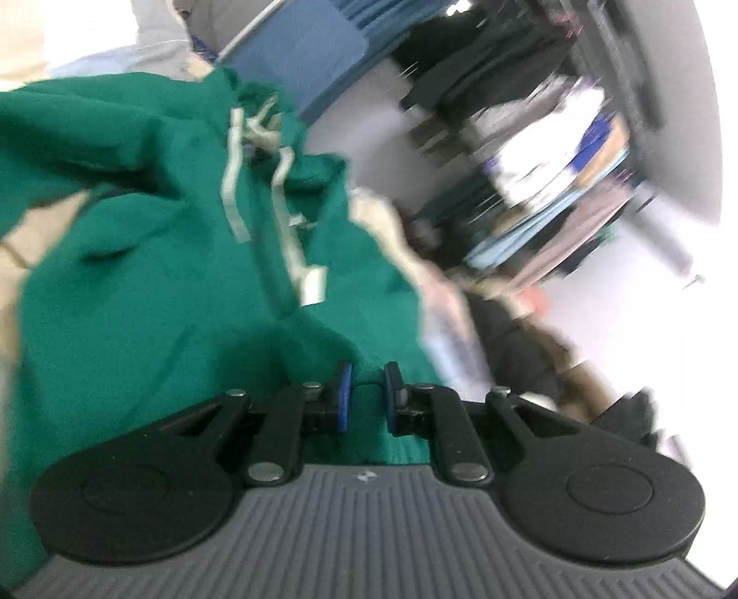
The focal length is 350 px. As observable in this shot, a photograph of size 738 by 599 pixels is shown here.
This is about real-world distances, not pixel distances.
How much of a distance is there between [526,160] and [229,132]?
132.3 centimetres

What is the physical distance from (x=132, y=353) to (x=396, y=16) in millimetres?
2235

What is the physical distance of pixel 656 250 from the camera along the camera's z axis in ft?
6.321

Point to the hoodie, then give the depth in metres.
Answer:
(162,276), 0.196 metres

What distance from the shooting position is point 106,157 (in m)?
0.187

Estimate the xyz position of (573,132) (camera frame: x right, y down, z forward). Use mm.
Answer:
(909, -710, 1234)

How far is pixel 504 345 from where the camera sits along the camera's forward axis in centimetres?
88.1

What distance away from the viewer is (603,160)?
1.441 metres

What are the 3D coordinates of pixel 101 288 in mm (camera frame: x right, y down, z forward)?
(-148, -1, 150)

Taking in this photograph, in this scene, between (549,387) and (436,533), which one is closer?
(436,533)

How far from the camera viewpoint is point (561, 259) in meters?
1.771

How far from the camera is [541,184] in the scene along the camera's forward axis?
1376 mm

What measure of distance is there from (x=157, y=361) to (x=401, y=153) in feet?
8.024

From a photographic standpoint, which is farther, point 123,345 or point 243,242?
point 243,242

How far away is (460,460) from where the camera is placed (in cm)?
6.3

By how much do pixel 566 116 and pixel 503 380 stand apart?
120.7cm

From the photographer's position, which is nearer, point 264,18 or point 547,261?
point 264,18

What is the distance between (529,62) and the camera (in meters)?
1.045

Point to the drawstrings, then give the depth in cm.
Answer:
(286, 216), 45.9 cm
